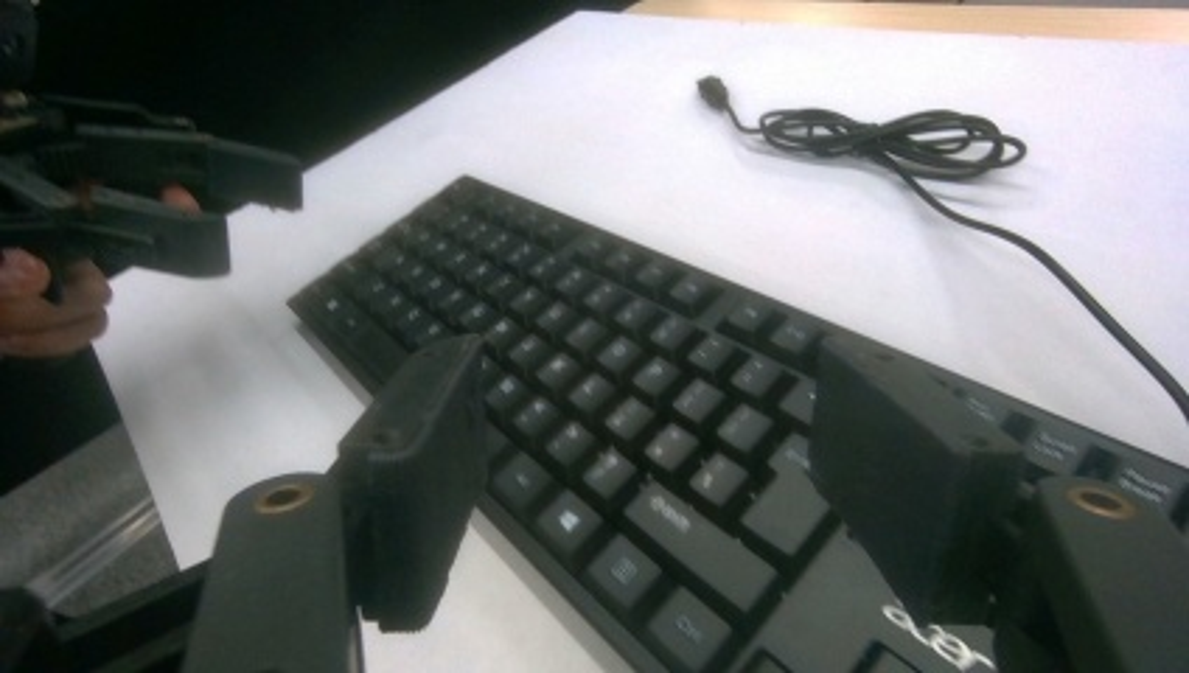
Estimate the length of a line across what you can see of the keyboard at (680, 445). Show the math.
Actual size ≈ 12.4 cm
Edges: (545, 574), (816, 318)
Apparent size = √((816 − 545)² + (574 − 318)²) = 373 px
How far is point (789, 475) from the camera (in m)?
0.17
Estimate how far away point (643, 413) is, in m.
0.20
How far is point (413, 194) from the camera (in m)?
0.41
